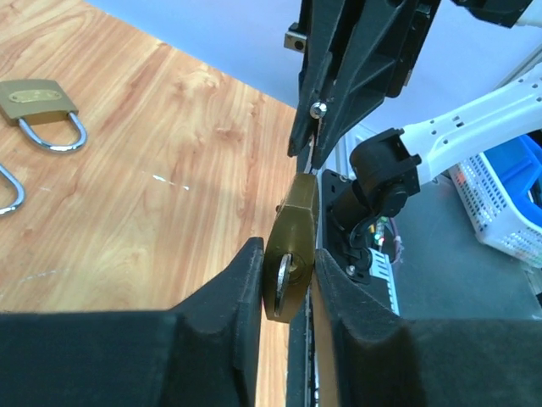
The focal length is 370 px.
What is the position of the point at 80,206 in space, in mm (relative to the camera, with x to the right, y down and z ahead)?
(-185, 3, 366)

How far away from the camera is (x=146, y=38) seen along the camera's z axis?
1.949 feet

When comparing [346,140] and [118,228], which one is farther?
[346,140]

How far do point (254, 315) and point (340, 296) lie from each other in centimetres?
2.2

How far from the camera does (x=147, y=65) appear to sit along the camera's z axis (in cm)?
55.4

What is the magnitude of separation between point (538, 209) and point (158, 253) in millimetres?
720

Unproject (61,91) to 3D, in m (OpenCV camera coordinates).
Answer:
(-0.235, -0.125, 0.426)

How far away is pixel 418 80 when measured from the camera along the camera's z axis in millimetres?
684

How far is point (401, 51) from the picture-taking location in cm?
19.4

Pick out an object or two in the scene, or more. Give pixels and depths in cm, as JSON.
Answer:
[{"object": "padlock", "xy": [295, 237], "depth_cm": 12.0}]

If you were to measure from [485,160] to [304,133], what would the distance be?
68.2cm

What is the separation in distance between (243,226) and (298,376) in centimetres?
17.8

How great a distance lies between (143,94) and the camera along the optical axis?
51.0 centimetres

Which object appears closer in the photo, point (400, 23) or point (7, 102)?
point (400, 23)

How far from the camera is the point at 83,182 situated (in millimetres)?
383

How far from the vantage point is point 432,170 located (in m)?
0.42

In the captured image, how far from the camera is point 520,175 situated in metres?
0.69

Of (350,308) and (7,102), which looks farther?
(7,102)
